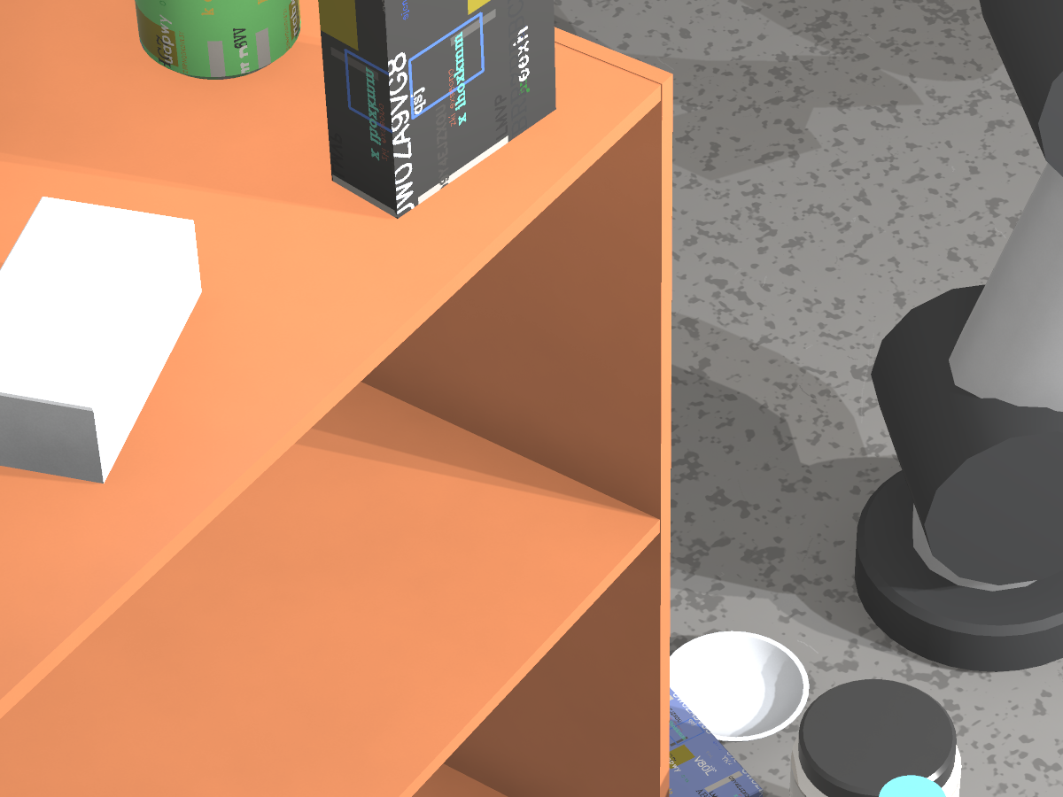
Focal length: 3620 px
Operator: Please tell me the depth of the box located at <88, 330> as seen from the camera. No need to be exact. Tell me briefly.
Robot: 4 ft, roughly.
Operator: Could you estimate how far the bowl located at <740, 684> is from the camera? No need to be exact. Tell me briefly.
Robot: Maybe 6 ft.
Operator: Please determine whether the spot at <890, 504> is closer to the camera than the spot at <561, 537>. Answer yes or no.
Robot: No
